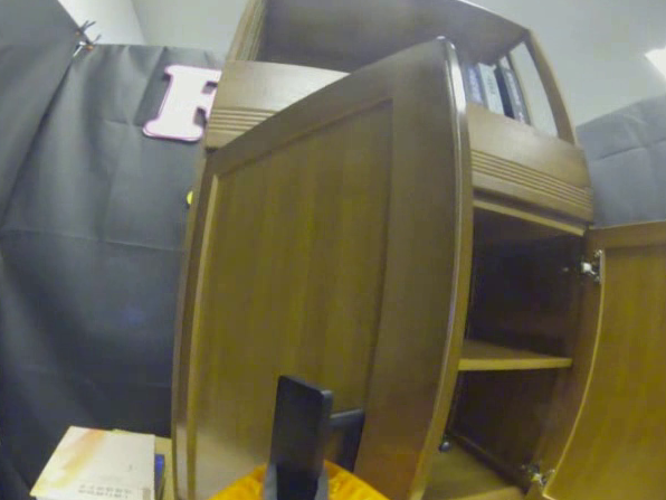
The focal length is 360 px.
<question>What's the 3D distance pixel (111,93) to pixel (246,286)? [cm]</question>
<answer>105.7 cm</answer>
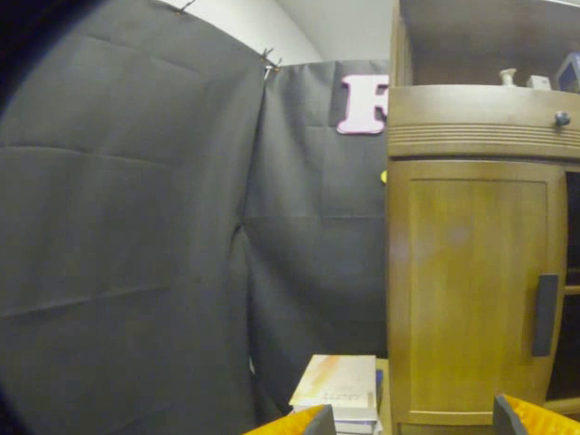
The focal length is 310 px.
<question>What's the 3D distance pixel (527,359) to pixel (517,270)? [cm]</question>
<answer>18.6 cm</answer>
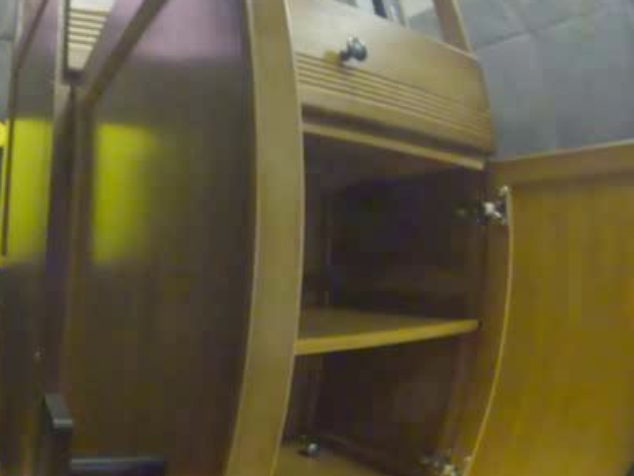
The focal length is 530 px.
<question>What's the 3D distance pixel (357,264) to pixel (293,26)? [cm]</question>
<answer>54.0 cm</answer>
